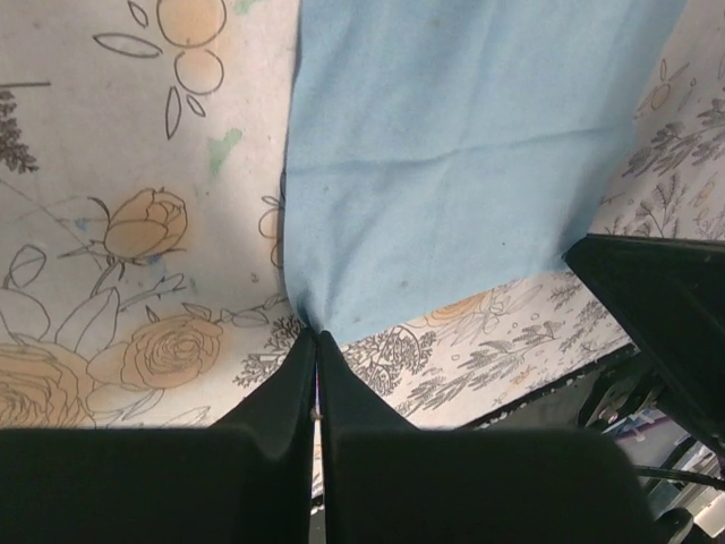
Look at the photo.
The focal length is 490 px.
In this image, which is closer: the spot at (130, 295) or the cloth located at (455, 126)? spot at (130, 295)
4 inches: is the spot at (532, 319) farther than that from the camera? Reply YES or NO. YES
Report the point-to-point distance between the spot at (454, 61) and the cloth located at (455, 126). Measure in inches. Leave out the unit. 0.7
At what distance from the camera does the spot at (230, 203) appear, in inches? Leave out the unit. 4.4
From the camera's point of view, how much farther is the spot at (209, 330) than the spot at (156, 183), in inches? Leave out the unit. 1.2
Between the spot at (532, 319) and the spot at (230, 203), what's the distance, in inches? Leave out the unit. 6.6
